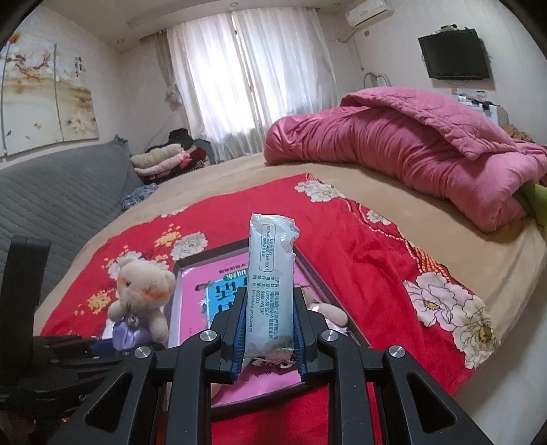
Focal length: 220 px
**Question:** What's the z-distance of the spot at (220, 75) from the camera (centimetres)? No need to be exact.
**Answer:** It's 235 cm away.

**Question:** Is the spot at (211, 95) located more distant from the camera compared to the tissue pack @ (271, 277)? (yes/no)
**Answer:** Yes.

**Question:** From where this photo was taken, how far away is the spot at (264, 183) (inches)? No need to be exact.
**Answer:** The depth is 35 in.

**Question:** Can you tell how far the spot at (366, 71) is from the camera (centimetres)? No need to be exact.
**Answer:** Approximately 256 cm.

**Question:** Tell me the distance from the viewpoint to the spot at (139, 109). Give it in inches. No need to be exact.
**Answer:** It's 91 in away.

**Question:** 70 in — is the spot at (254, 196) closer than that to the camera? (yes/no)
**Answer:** Yes.

